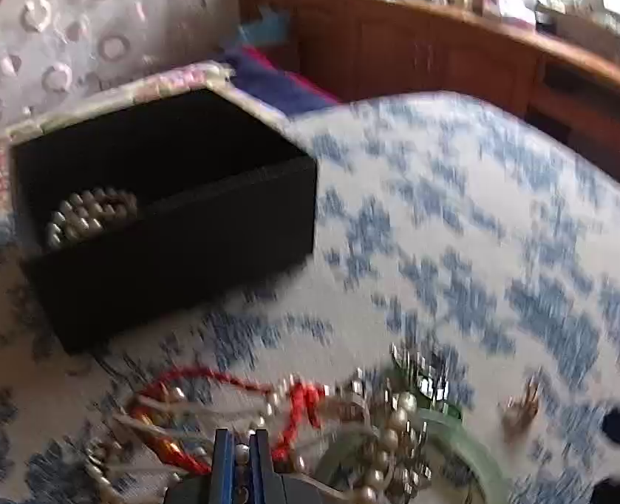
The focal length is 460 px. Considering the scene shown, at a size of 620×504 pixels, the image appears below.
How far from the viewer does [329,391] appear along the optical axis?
0.554ft

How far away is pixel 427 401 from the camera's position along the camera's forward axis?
0.17 meters

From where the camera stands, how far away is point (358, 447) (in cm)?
13.3

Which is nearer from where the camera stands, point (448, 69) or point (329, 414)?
point (329, 414)

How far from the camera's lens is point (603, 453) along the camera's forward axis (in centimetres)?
15.0

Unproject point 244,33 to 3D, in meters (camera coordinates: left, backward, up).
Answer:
(0.228, -1.664, 0.883)

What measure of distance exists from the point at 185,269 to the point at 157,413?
0.191 feet

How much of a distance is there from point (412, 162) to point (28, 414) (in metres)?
0.28

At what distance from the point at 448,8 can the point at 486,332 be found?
1505 mm

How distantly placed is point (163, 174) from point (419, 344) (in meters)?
0.18

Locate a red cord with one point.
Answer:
(301, 411)

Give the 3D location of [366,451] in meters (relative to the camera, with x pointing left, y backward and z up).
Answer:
(-0.019, -0.131, -0.061)

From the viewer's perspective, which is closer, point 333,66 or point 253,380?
point 253,380

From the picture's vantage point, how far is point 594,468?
144 mm

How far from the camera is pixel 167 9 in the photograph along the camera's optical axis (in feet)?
5.90

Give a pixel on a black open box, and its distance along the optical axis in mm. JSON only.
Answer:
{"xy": [169, 212], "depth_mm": 159}

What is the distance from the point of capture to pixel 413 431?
138 mm

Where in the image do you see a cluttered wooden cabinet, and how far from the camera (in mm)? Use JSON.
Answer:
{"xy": [427, 35], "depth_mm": 1346}

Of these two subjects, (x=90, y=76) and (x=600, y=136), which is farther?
(x=90, y=76)

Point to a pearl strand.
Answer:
(91, 216)

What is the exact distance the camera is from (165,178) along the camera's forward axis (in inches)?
10.66
